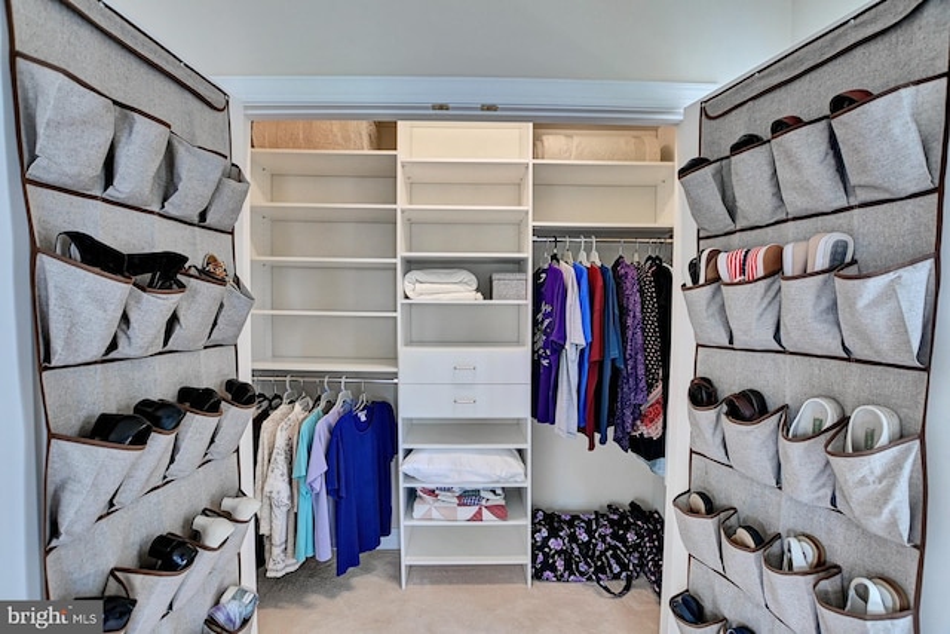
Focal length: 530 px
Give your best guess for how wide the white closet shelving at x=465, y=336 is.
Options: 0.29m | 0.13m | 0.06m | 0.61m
0.61m

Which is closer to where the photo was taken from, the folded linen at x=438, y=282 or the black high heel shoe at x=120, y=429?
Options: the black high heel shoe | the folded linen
the black high heel shoe

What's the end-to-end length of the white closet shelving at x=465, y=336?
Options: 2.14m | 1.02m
2.14m

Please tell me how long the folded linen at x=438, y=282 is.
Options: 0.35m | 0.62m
0.35m

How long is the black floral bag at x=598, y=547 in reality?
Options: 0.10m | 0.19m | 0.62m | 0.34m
0.62m

